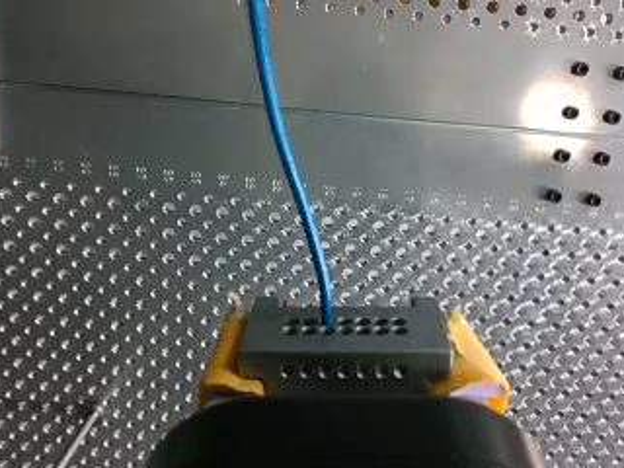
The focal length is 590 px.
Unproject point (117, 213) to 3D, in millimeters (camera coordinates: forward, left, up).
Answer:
(451, 146, 15)

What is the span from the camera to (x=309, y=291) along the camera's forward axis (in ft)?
1.523

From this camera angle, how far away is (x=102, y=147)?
43.7 cm

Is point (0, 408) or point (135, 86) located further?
point (0, 408)

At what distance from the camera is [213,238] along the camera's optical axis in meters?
0.454

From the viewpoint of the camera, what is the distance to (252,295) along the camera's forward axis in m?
0.466

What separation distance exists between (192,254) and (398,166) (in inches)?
6.77

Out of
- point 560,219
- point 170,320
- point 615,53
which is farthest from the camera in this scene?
point 170,320

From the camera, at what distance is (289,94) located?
1.384 feet

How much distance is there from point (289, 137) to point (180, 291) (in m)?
0.150

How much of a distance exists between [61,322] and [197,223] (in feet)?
0.463

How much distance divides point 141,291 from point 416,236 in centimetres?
22.0

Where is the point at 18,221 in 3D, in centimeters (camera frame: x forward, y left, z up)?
(45.5, 22.1, 0.9)

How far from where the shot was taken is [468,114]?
42.1 centimetres

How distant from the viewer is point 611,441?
495 millimetres

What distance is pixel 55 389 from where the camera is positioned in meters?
0.494

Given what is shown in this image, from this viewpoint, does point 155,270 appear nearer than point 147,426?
Yes
